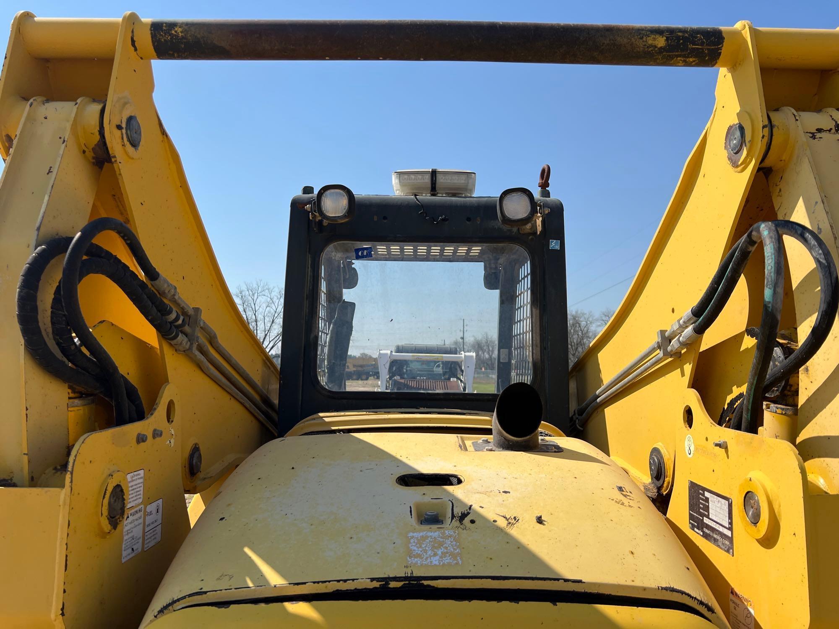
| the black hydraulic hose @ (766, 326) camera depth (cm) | 141.9 |
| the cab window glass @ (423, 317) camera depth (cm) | 234.8 |
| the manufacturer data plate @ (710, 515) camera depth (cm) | 154.1 |
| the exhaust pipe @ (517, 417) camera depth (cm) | 174.9 |
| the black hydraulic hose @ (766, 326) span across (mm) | 27 |
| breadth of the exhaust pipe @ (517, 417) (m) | 0.106 |
